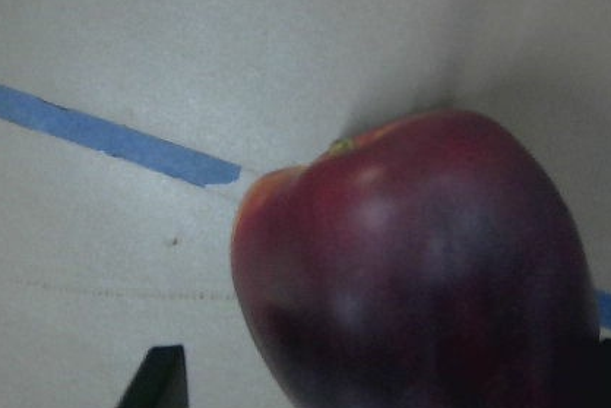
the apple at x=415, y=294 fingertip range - 1.9 inches
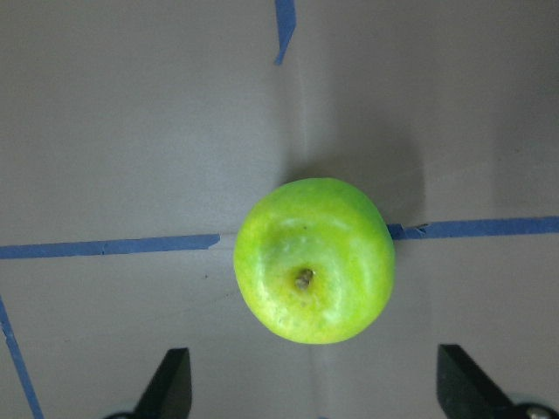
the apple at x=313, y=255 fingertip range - 1.7 inches
